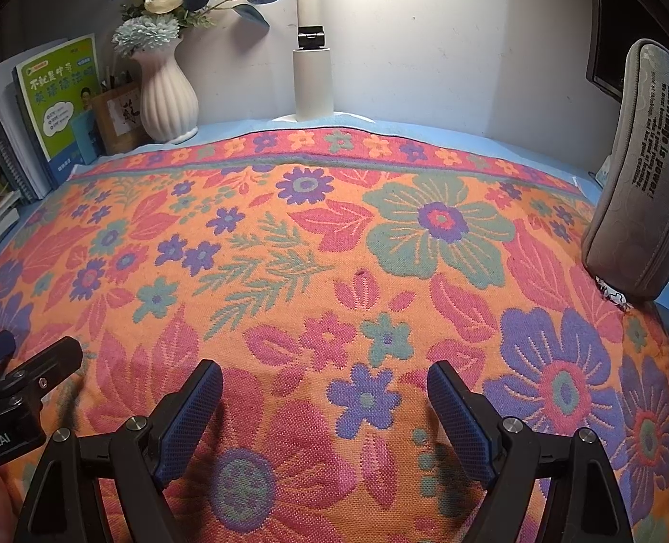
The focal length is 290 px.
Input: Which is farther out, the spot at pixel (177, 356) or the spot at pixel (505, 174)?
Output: The spot at pixel (505, 174).
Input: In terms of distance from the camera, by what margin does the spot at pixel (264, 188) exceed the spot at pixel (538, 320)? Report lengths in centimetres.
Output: 9.6 cm.
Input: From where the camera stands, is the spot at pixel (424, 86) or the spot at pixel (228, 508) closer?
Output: The spot at pixel (228, 508).
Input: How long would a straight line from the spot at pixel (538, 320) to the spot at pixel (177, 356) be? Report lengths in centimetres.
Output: 20.2 cm.
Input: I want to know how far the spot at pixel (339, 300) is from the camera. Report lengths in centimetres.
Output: 15.8 cm.
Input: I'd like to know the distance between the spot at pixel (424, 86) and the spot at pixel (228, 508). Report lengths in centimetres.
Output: 48.1 cm.
